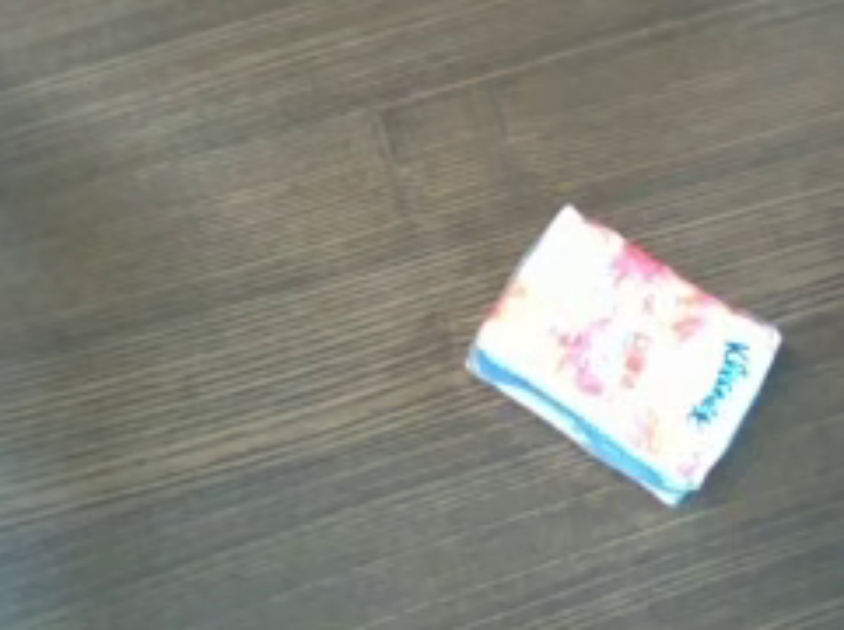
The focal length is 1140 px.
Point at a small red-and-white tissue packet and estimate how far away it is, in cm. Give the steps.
Position in the image: (614, 351)
Opposite edges: (506, 287), (737, 425)
Span in the image = √((737 - 506)² + (425 - 287)²) = 269 px
Actual span ≈ 7.4 cm
Depth = focal length · actual span / span in the image = 1140 · 7.4 / 269 = 31.4 cm
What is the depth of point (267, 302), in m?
0.34
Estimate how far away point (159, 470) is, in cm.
32.1
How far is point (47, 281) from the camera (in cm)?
33.9
